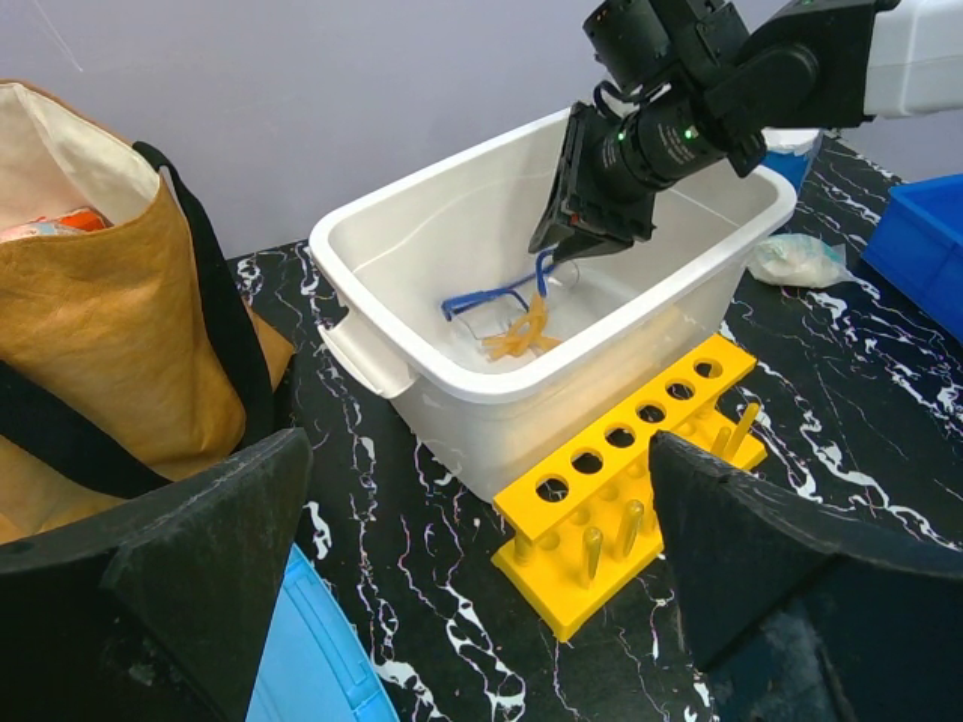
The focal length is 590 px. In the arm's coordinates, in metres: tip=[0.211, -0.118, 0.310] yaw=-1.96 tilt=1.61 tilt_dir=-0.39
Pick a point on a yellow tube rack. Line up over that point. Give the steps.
Yellow tube rack: at (569, 495)
Spot straight below the gripper: (504, 720)
Offset right in the picture ≈ 0.045 m
Offset up in the picture ≈ 0.108 m
Picture right, in the arm's axes = (cos(yaw), sin(yaw)) = (cos(-1.96), sin(-1.96)) = (-0.379, -0.925)
Picture up, in the arm's axes = (-sin(yaw), cos(yaw)) = (0.925, -0.379)
Move = offset right · picture right + offset up · picture up = 0.045 · (-0.379, -0.925) + 0.108 · (0.925, -0.379) = (0.083, -0.083) m
New position = tip + move = (0.211, -0.118) + (0.083, -0.083) = (0.294, -0.201) m
Distance to move = √(0.083² + (-0.083)²) = 0.117 m
Lined up before the move (within 0.02 m)? 0.117 ≥ 0.02, so no
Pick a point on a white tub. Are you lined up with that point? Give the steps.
White tub: at (446, 232)
Spot straight below the gripper: (504, 720)
Offset right in the picture ≈ -0.043 m
Offset up in the picture ≈ 0.351 m
Picture right, in the arm's axes = (cos(yaw), sin(yaw)) = (cos(-1.96), sin(-1.96)) = (-0.379, -0.925)
Picture up, in the arm's axes = (-sin(yaw), cos(yaw)) = (0.925, -0.379)
Move = offset right · picture right + offset up · picture up = -0.043 · (-0.379, -0.925) + 0.351 · (0.925, -0.379) = (0.341, -0.093) m
New position = tip + move = (0.211, -0.118) + (0.341, -0.093) = (0.552, -0.211) m
Distance to move = √(0.341² + (-0.093)²) = 0.353 m
Lined up (within 0.02 m)? 0.353 ≥ 0.02, so no
